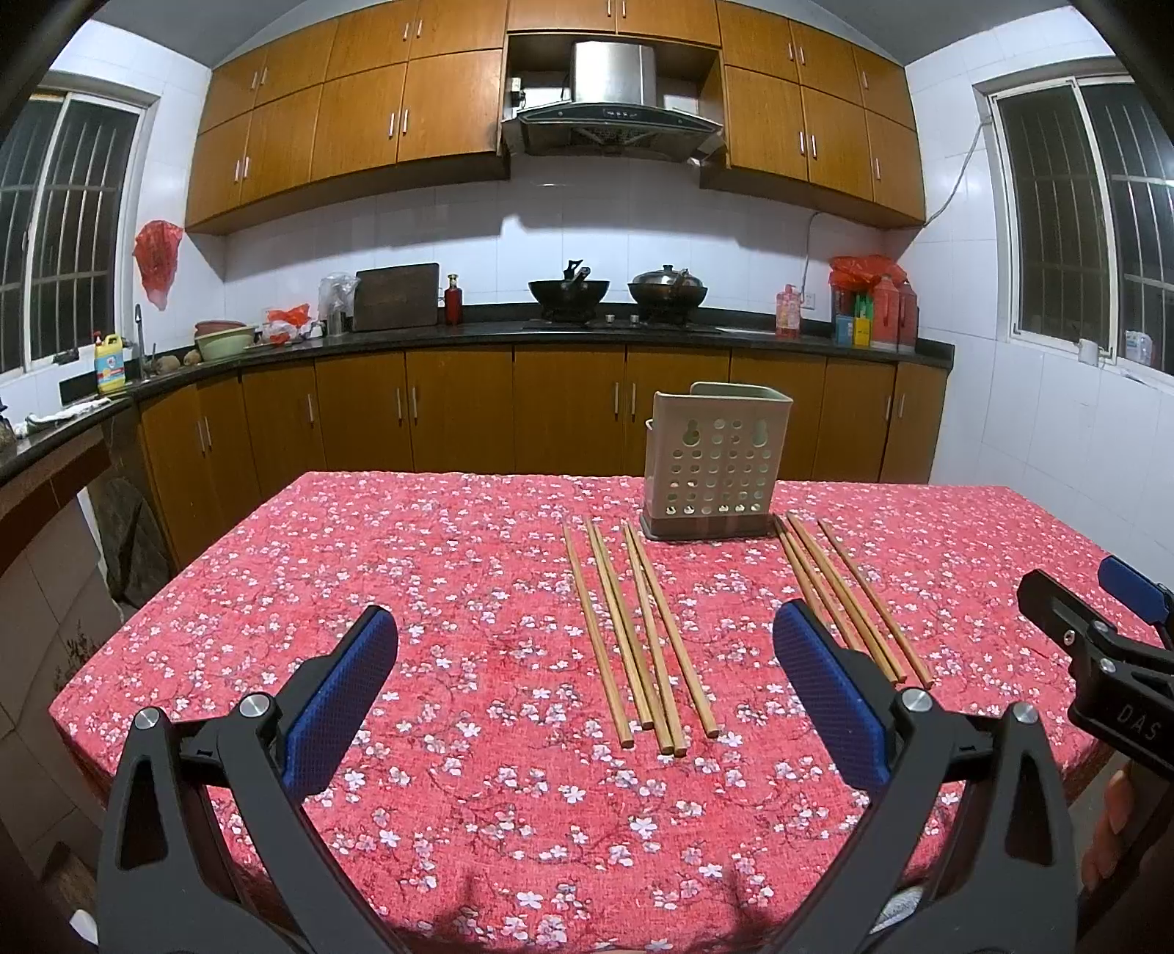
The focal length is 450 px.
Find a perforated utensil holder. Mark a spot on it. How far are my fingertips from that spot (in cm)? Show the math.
Where the fingertips would meet: at (585, 594), depth: about 13.1 cm
Perforated utensil holder: at (715, 439), depth: about 40.3 cm
Forward = object depth - fingertip depth = 40.3 - 13.1 = 27.2 cm
Right of the fingertips: about 11.9 cm
Down from the fingertips: about -6.9 cm
Distance = sqrt(forward^2 + right^2 + down^2) = sqrt(27.2^2 + 11.9^2 + (-6.9)^2) = 30.5 cm
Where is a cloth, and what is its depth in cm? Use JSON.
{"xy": [486, 809], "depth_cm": 17.1}
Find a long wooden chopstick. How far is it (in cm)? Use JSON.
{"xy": [633, 558], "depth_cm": 39.8}
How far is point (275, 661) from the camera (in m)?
0.241
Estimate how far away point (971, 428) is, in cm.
146.6
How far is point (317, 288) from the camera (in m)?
1.824
